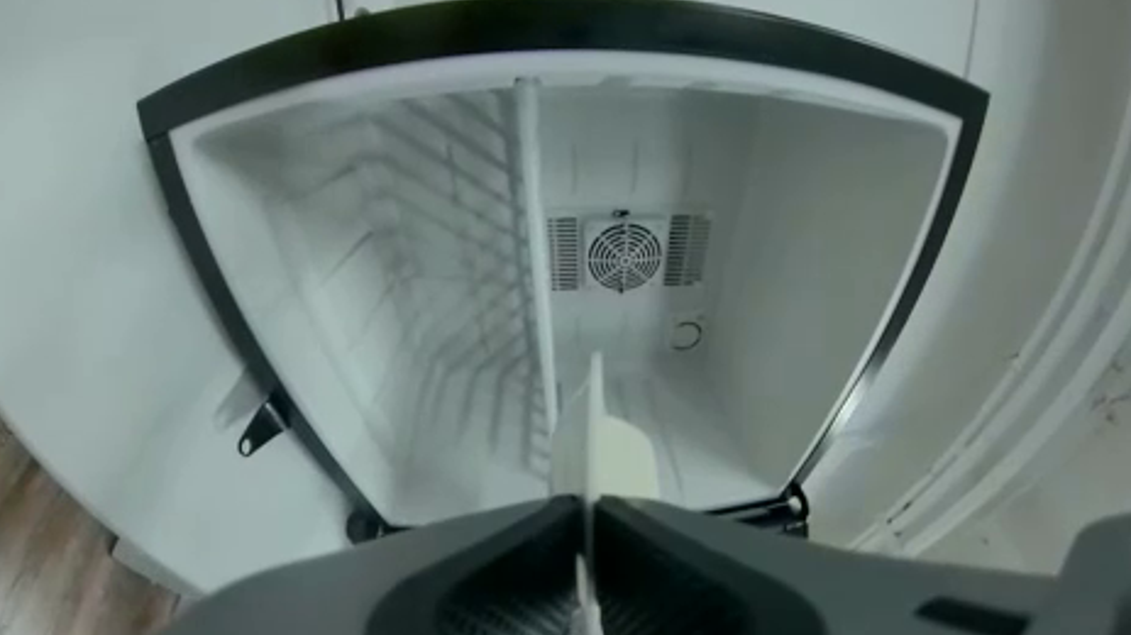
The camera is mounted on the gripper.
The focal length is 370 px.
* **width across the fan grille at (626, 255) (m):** 0.082
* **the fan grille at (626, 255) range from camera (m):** 0.398
